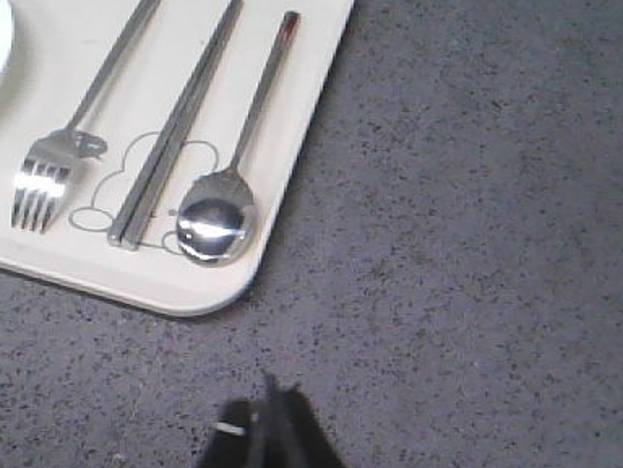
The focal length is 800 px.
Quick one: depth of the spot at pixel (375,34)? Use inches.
19 in from the camera.
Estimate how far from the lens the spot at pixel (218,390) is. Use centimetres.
I'd say 34 cm.
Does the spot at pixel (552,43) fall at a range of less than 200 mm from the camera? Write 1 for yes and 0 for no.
0
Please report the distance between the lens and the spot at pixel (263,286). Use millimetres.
About 368 mm.
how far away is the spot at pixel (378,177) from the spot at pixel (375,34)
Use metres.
It's about 0.11 m.
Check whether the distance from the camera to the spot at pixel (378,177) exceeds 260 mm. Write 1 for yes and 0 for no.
1
